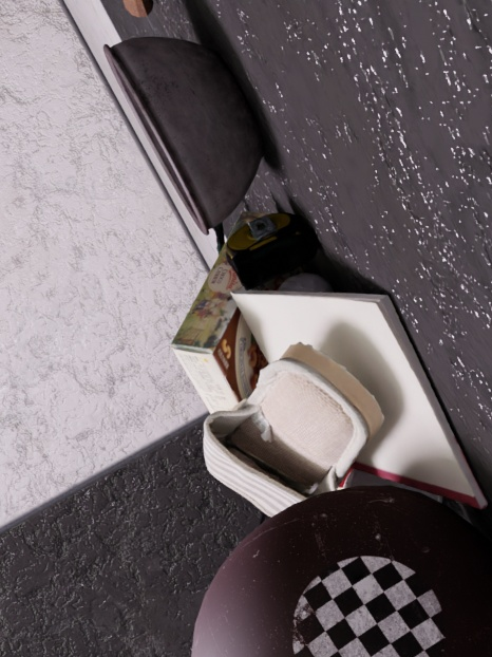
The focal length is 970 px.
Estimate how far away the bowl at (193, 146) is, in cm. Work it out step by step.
Edge pixels: (126, 39), (222, 222)
True size: about 14.6 cm
Size in the image = sqrt((222 - 126)^2 + (222 - 39)^2) = 207 px
Depth = focal length * true size / size in the image = 970 * 14.6 / 207 = 68.4 cm
